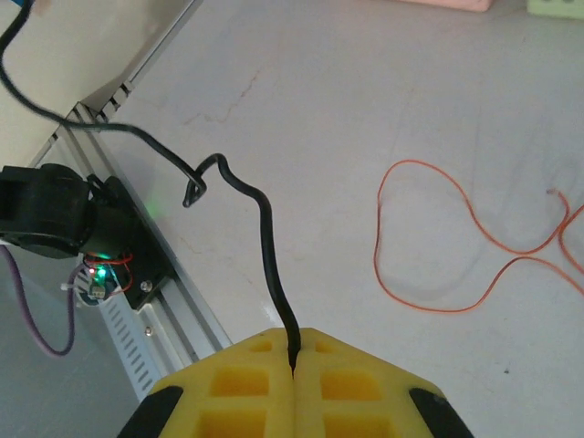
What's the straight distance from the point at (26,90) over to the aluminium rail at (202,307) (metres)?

0.475 metres

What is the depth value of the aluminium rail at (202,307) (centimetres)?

38.4 centimetres

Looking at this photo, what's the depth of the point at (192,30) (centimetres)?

52.7 centimetres

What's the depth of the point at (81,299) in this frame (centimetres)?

47.5 centimetres

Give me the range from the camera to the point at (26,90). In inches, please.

22.2 inches

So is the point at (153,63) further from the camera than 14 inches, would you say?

yes

